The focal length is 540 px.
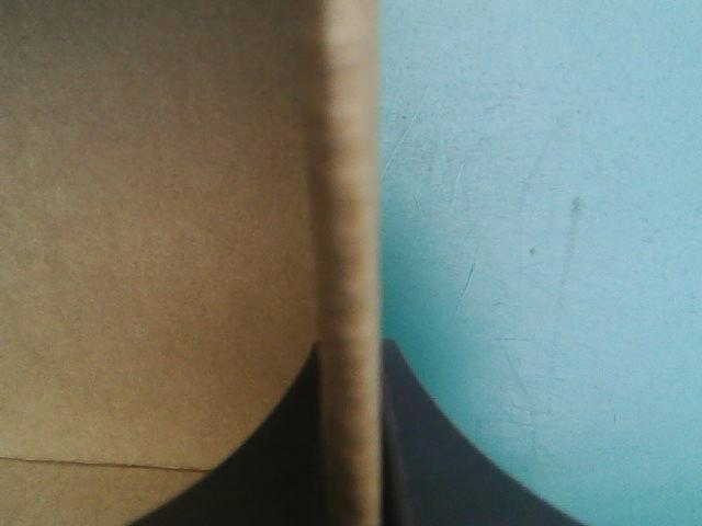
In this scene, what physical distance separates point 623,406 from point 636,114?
0.172 meters

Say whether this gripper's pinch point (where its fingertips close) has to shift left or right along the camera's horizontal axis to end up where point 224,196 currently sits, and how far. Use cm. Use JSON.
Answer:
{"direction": "left", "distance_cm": 4.5}

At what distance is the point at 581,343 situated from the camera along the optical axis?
0.319 metres

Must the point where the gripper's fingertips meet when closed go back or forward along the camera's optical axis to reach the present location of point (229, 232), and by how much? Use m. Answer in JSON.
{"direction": "forward", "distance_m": 0.068}

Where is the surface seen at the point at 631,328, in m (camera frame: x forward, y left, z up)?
(0.315, -0.162, -0.052)

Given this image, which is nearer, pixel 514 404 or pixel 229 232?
pixel 229 232

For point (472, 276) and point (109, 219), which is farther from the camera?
point (472, 276)

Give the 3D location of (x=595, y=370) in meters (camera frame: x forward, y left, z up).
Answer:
(0.316, -0.142, -0.077)

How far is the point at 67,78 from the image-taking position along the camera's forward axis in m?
0.179

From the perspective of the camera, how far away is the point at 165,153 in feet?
0.604

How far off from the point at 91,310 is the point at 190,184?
62mm

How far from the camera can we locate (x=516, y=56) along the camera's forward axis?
0.344 meters

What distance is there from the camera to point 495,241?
33.3 cm

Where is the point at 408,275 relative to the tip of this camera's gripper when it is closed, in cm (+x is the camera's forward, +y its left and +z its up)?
(21.7, -3.5, 0.8)

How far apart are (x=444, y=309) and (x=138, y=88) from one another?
22.1 cm

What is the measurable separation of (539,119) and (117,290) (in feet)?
0.858

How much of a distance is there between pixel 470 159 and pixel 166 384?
224 millimetres

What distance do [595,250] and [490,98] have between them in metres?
0.113

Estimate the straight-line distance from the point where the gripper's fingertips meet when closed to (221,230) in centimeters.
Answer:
8.9

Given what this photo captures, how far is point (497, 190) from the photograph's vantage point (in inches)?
13.25

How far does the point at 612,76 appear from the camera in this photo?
1.093 feet

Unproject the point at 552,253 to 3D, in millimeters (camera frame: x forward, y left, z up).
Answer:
(327, -122, -10)

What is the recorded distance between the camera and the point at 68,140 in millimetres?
184

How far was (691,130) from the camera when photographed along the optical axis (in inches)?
12.69

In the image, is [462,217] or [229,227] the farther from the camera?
[462,217]
